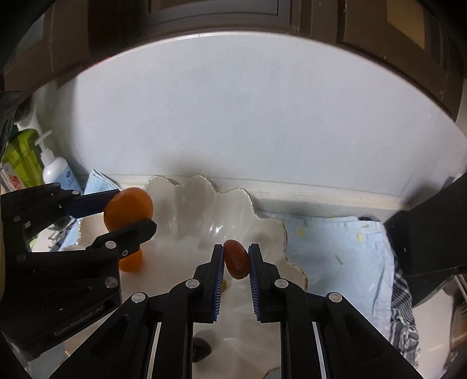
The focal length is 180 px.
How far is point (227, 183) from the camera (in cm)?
25.1
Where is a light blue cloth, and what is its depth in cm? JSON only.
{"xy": [344, 255], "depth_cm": 21.2}
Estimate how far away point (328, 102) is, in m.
0.153
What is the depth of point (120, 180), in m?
0.264
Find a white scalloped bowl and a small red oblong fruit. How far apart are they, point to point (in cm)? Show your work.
White scalloped bowl: pixel (195, 217), depth ≈ 23.7 cm
Small red oblong fruit: pixel (237, 261), depth ≈ 11.0 cm
Difference in the image plane ≈ 5.7 cm
Depth difference = 23.7 − 11.0 = 12.7 cm
Distance = √(difference in the image plane² + depth difference²) = √(5.7² + 12.7²) = 13.9 cm
